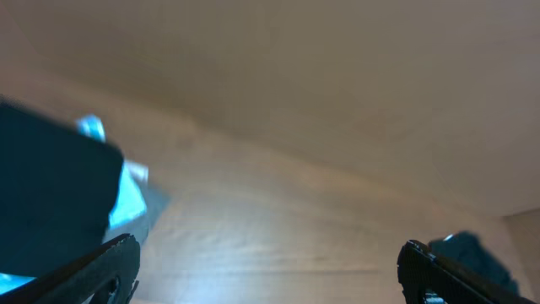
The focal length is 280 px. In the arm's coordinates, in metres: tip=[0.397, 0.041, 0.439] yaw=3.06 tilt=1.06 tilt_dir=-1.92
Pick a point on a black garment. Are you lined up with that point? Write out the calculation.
Black garment: pixel (61, 168)
Going straight down, the gripper lands at: (153, 300)
Offset right in the image ≈ -0.158 m
Offset up in the image ≈ 0.146 m
Image right, in the arm's axes = (cos(yaw), sin(yaw)) = (cos(3.06), sin(3.06)) = (-0.997, 0.082)
Image up, in the arm's axes = (-sin(yaw), cos(yaw)) = (-0.082, -0.997)
Move = offset right × image right + offset up × image up = -0.158 × (-0.997, 0.082) + 0.146 × (-0.082, -0.997) = (0.146, -0.159) m
New position = tip + move = (0.397, 0.041) + (0.146, -0.159) = (0.543, -0.118) m
Length of the move = √(0.146² + (-0.159)²) = 0.216 m
Lined up (within 0.02 m)? 0.216 ≥ 0.02, so no
